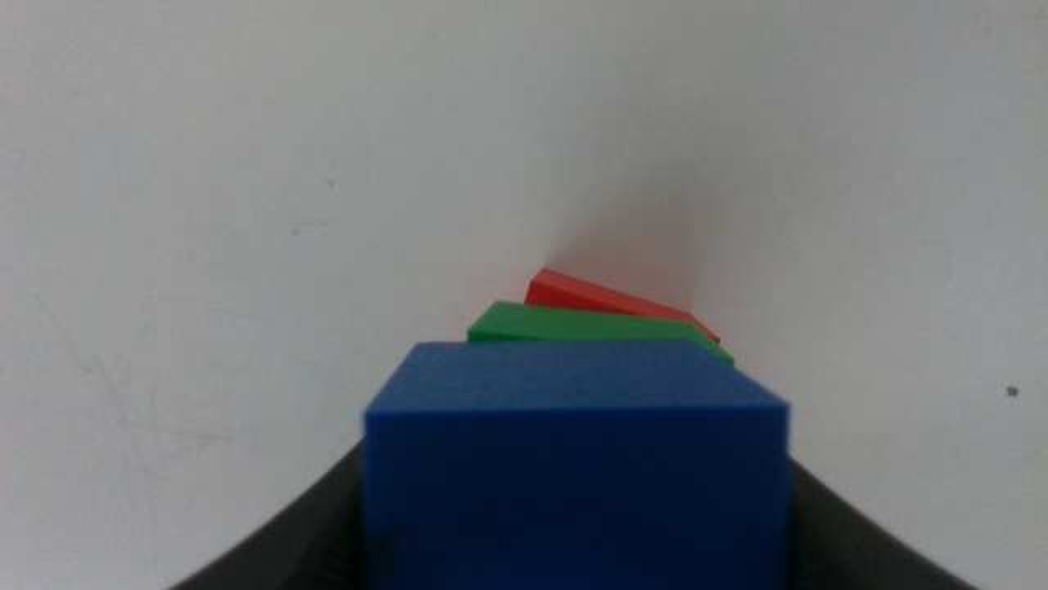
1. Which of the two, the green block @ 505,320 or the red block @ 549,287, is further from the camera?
The red block.
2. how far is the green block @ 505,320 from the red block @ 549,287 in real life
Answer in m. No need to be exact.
Close to 0.04 meters.
